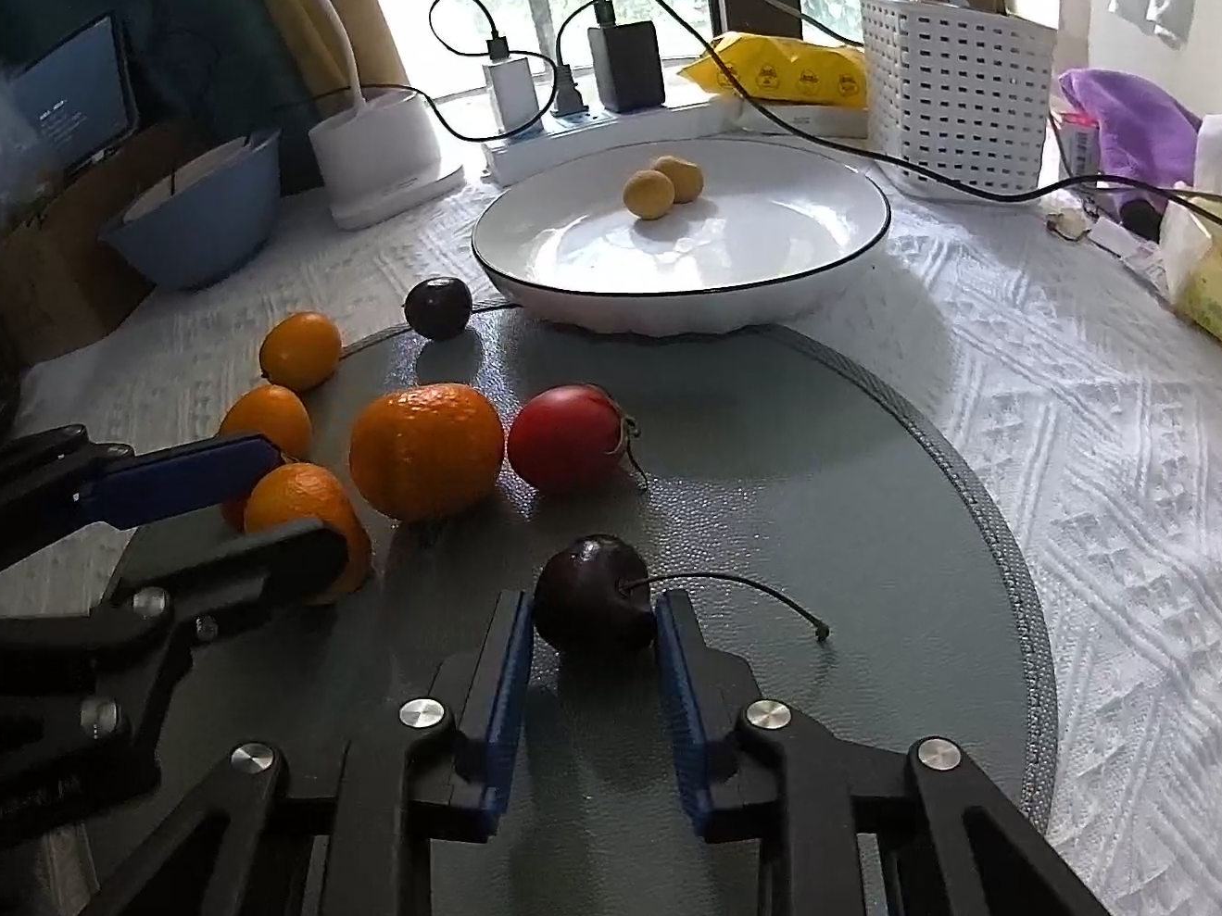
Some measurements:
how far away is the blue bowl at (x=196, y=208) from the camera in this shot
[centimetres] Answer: 28.9 centimetres
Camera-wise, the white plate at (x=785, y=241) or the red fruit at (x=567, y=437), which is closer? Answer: The red fruit
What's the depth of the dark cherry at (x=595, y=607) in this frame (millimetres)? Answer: 114 millimetres
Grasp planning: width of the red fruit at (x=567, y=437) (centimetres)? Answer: 3.0 centimetres
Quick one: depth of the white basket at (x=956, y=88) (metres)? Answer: 0.200 metres
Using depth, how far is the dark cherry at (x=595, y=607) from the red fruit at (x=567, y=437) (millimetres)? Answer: 48 millimetres
